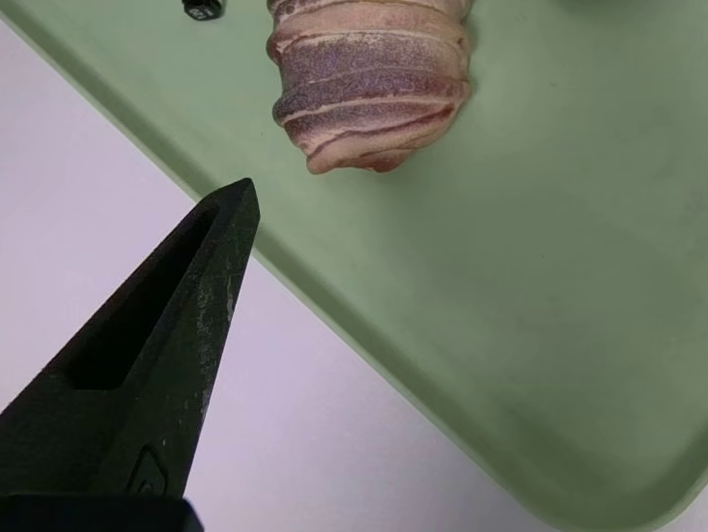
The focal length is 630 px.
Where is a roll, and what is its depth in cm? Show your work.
Position in the image: (369, 37)
Edge pixels: (272, 23), (465, 23)
Apparent size = 465 - 272 = 193 px
Physical size ~ 6.3 cm
Depth = focal length * physical size / apparent size = 630 * 6.3 / 193 = 20.6 cm
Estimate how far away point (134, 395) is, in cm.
7.1
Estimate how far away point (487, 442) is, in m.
0.21
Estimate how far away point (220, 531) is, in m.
0.23
